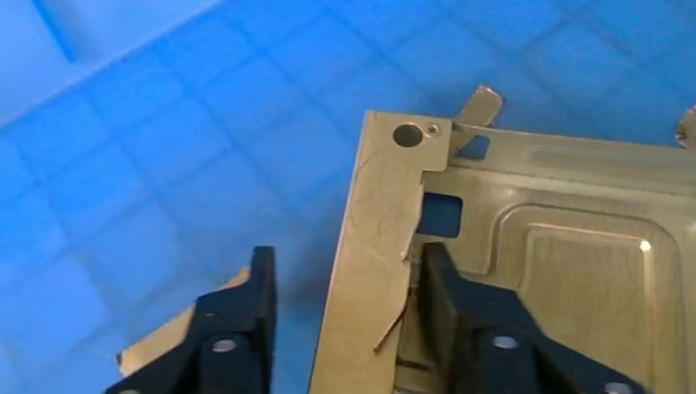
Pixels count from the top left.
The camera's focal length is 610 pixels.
Question: From the camera, how far is the point at (x=236, y=120)? Answer in centimetres.
Answer: I'd estimate 25.5 centimeters.

Question: Camera distance of the point at (x=426, y=71)? Answer in centimetres.
Answer: The point at (x=426, y=71) sits about 26.4 centimeters away.

Question: From the camera, how far is the point at (x=381, y=2)? Answer in centimetres.
Answer: Estimated at 28.6 centimeters.

